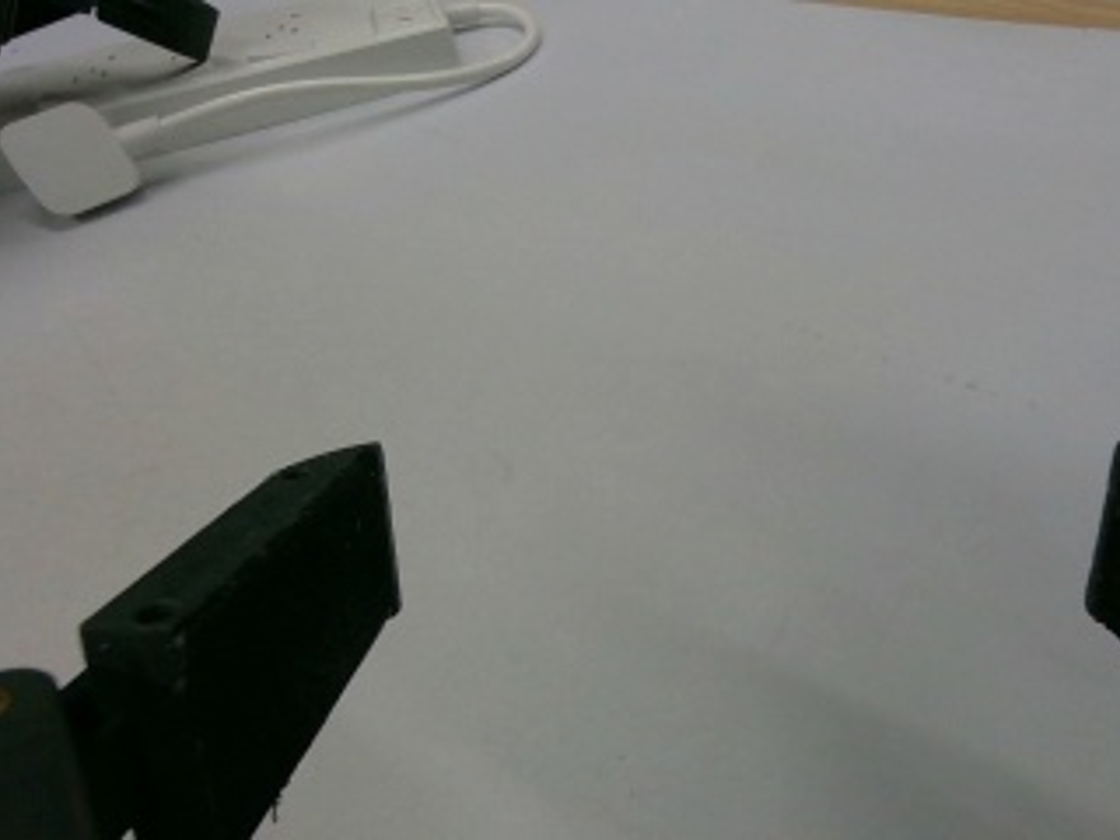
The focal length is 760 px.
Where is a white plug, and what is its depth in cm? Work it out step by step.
Location: (68, 162)
Opposite edges: (23, 182), (113, 137)
Span in the image = √((113 - 23)² + (182 - 137)²) = 101 px
Actual span ≈ 3.7 cm
Depth = focal length · actual span / span in the image = 760 · 3.7 / 101 = 27.8 cm
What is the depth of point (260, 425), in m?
0.209
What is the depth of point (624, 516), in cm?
17.4
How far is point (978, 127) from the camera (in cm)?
27.6
